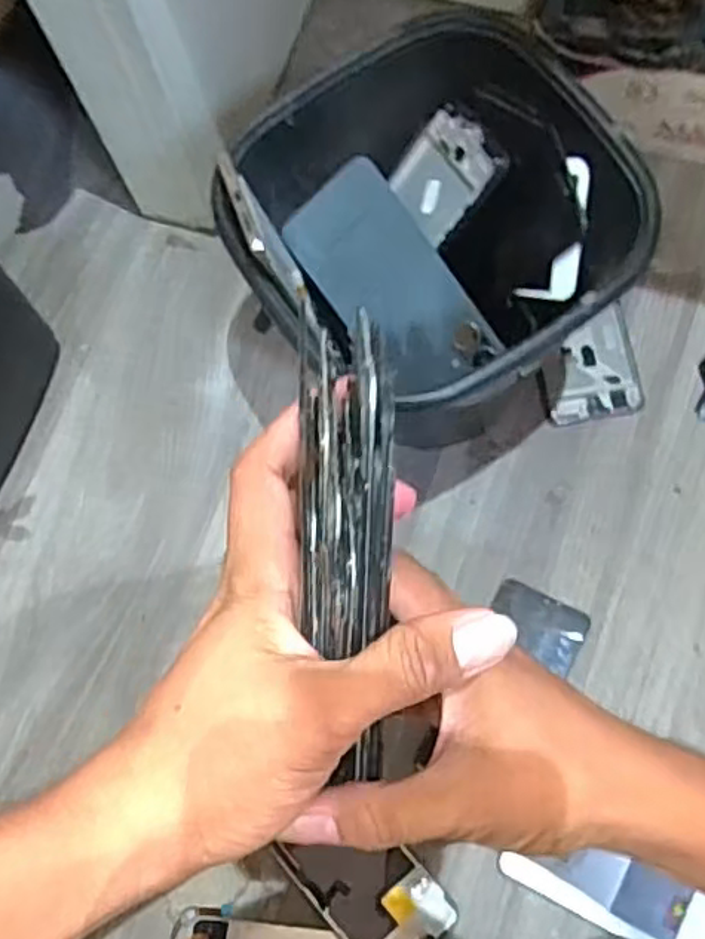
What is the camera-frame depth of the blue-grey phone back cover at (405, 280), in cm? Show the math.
Opposite edges: (320, 188), (456, 381)
Real size across the line of sight ≈ 15.1 cm
Apparent size = √((456 − 320)² + (381 − 188)²) = 236 px
Focal length ≈ 830 px
Distance from the camera = focal length × real size ÷ apparent size = 830 × 15.1 ÷ 236 = 53.1 cm
